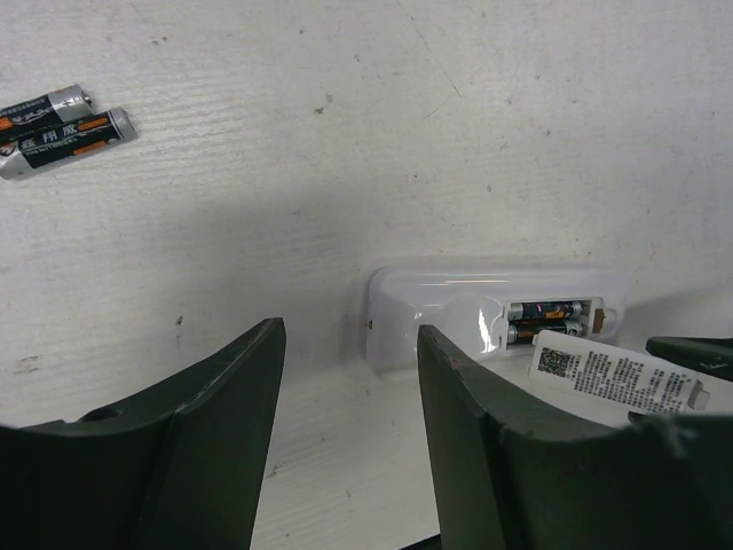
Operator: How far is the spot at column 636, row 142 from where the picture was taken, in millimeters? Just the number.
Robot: 225
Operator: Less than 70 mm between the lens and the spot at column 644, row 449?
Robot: yes
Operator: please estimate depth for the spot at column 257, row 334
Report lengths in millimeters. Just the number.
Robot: 129
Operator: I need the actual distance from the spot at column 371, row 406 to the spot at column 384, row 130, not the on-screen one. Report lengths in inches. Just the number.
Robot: 4.8
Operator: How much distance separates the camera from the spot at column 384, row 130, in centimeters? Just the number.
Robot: 18.4
